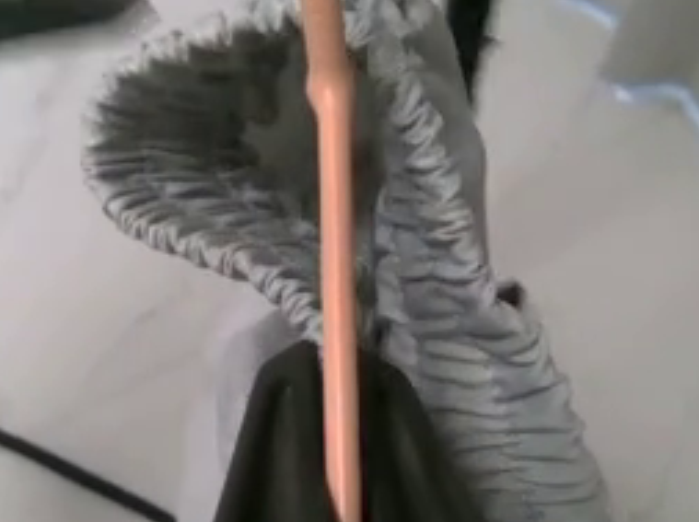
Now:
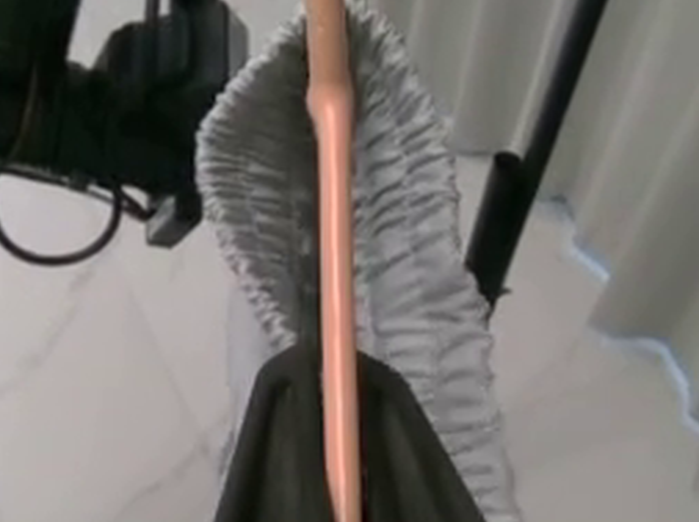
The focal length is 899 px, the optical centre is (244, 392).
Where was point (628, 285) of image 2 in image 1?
[638, 33]
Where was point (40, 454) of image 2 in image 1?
[28, 295]
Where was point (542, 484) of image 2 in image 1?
[561, 259]
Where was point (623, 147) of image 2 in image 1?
out of view
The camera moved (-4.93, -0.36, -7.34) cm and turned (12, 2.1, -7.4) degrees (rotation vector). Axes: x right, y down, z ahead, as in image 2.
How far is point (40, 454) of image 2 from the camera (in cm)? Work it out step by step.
In image 1: (28, 295)
Lens distortion: small
With the camera's turn undone = (28, 295) rotated by (-12, -2.1, 7.4) degrees = (-4, 454)
Disparity in x = -4 - 40 = -44 px
Pixels from centre = -4 - 244 = -248 px
Depth = (focal length * move right - pixels from centre * move ahead) / disparity = (899 * (-4.93) - (-248) * (-7.34)) / (-44) = (-4432.07 - 1820.32) / (-44) = -6252.39 / (-44) = 142.1 cm
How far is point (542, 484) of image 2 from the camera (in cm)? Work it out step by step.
In image 1: (561, 259)
Lens distortion: small
With the camera's turn undone = (561, 259) rotated by (-12, -2.1, 7.4) degrees = (525, 487)
Disparity in x = 525 - 542 = -17 px
Pixels from centre = 525 - 244 = 281 px
Depth = (focal length * move right - pixels from centre * move ahead) / disparity = (899 * (-4.93) - 281 * (-7.34)) / (-17) = (-4432.07 - (-2062.54)) / (-17) = -2369.53 / (-17) = 139.4 cm
